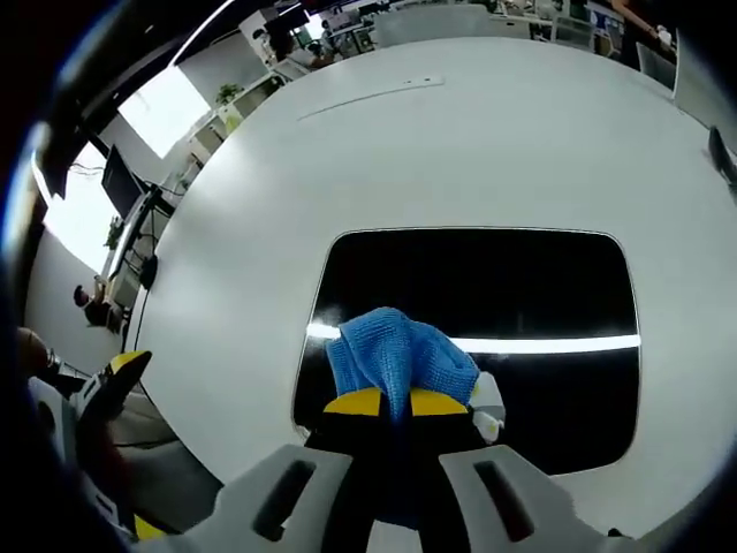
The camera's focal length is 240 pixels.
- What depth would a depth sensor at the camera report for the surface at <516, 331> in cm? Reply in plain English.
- About 12.2 centimetres from the camera.
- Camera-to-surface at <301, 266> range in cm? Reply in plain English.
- Roughly 20.6 centimetres.
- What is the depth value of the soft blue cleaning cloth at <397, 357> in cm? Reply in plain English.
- The camera is 10.0 centimetres from the soft blue cleaning cloth at <397, 357>.
